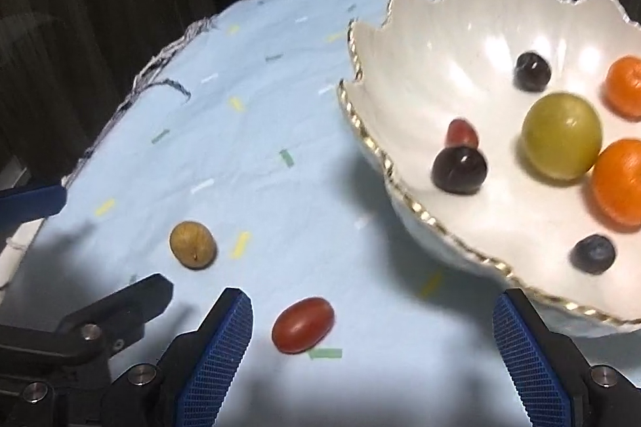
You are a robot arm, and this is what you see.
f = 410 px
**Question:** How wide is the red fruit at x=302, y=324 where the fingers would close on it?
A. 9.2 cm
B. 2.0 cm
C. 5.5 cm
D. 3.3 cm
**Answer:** B

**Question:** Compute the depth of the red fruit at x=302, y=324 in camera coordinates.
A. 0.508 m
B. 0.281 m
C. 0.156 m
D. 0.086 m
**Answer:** C

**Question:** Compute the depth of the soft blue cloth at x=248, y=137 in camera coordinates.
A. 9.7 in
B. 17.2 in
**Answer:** A

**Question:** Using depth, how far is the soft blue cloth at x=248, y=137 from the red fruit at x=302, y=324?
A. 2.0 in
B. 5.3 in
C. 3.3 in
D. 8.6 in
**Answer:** B

